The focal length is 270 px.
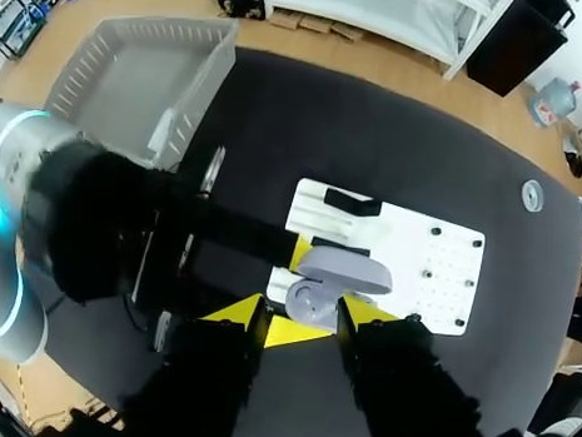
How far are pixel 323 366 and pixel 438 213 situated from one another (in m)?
0.267

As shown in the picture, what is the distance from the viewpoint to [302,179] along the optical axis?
34.6 cm

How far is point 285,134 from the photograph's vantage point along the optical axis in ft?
1.168

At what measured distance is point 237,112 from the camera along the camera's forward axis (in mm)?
362

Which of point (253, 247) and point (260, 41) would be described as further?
point (260, 41)

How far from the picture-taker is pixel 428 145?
35.6cm

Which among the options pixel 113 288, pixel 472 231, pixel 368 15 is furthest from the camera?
pixel 368 15

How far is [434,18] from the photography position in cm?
109.8

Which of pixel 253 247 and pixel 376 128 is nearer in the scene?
pixel 253 247

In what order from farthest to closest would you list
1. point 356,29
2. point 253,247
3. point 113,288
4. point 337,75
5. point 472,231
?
1. point 356,29
2. point 337,75
3. point 472,231
4. point 253,247
5. point 113,288

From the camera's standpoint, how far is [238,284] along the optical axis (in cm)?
32.5

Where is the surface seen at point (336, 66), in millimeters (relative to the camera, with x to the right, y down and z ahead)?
(223, -783, 1196)

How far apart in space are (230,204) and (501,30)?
5.294 feet

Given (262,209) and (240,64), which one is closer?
(262,209)

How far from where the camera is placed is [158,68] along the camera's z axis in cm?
37.7

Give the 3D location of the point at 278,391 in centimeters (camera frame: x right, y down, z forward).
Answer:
(-2.1, 23.4, 30.3)

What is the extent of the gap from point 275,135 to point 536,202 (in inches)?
19.38

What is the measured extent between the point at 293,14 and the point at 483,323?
1.654 metres

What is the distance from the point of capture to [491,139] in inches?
14.22

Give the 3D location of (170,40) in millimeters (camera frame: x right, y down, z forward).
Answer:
(-224, -313, 361)

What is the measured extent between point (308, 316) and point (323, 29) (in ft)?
5.028

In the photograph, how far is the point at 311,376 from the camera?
307 millimetres

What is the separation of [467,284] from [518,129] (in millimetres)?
1597
